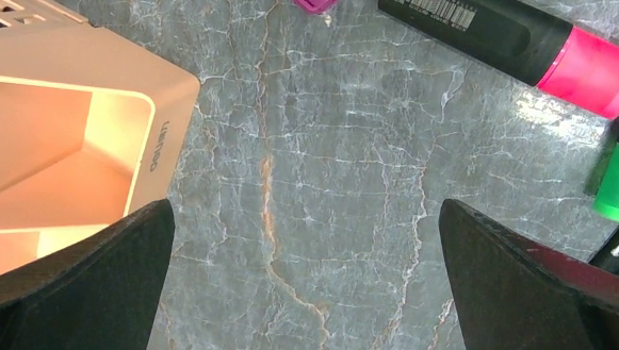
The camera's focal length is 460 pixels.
closer: pixel (178,206) or pixel (103,239): Pixel (103,239).
pixel (87,112) vs pixel (593,214) depth delta: 58 mm.
pixel (28,170) observed depth: 245 mm.
straight-line distance pixel (87,112) to pixel (28,170): 47 mm.
distance from camera to pixel (483,331): 113 mm.
spatial distance pixel (178,206) to pixel (593,214): 223 mm.
